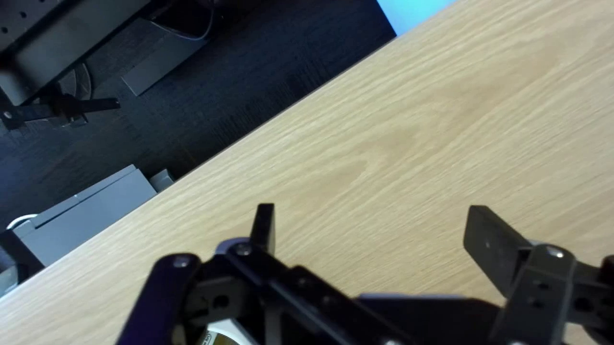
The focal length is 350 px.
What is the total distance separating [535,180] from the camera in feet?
1.241

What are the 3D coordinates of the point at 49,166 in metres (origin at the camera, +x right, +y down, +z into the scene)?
(-0.825, -0.025, 1.127)

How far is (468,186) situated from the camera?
1.253ft

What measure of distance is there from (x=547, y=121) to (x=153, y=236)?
1.430ft

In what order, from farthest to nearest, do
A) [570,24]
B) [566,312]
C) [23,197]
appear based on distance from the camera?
[23,197] > [570,24] > [566,312]

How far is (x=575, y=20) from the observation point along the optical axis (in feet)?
1.065

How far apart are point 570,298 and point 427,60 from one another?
291mm

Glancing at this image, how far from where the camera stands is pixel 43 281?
16.07 inches

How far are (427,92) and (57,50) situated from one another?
0.378 metres

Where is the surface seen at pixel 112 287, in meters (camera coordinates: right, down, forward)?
(-0.228, 0.133, 0.412)

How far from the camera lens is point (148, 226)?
391 millimetres

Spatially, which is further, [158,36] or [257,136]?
[158,36]

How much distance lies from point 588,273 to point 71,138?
1301 millimetres

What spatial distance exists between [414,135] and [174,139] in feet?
2.998

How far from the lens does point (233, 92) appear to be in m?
1.065

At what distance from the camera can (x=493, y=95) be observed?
34.8cm

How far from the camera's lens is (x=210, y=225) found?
1.287 ft

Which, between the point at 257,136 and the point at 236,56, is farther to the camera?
the point at 236,56

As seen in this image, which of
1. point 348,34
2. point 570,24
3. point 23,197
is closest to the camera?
point 570,24

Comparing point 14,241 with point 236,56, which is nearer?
point 14,241

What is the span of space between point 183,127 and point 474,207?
1061mm

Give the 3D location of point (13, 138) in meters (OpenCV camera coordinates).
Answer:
(-0.918, -0.113, 1.101)

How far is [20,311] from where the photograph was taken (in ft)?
1.376
